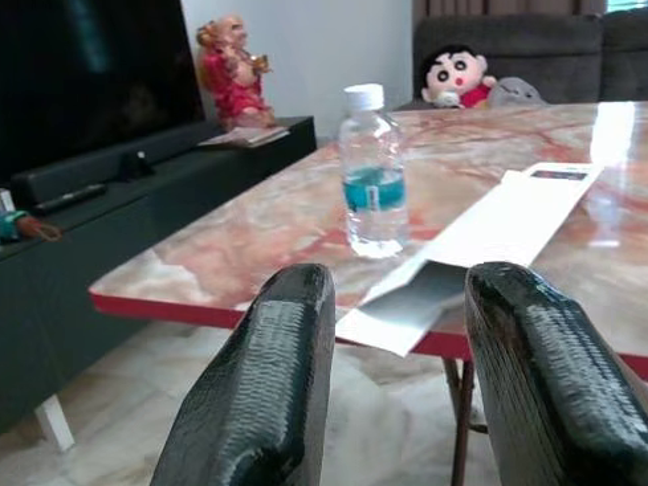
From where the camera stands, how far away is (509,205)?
43.1 cm

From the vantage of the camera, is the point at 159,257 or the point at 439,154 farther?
the point at 439,154

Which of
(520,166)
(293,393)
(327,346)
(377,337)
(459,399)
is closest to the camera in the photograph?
(293,393)

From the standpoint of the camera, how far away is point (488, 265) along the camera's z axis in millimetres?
94

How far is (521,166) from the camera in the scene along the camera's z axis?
642mm

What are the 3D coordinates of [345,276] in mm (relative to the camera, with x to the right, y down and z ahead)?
(17, 25, 420)

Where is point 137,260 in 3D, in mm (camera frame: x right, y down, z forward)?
(-173, 16, 514)

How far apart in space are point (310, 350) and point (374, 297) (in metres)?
0.300

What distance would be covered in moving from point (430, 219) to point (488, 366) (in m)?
0.433

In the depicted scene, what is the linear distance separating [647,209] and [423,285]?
262 mm

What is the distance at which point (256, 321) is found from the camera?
7.1cm

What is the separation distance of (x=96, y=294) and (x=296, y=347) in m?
0.430

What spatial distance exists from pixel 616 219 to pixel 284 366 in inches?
18.70

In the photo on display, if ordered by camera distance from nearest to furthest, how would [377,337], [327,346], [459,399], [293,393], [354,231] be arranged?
[293,393]
[327,346]
[377,337]
[354,231]
[459,399]

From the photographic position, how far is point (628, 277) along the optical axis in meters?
0.362

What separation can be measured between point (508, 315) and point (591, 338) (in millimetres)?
12

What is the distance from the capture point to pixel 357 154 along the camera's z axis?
41.7 cm

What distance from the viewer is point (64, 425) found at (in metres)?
1.335

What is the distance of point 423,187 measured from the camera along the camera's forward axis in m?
0.611

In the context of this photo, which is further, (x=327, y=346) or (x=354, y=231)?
(x=354, y=231)

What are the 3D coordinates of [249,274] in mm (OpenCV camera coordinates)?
(-60, 26, 447)

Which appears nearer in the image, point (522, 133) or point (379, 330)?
point (379, 330)

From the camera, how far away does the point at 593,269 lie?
379mm
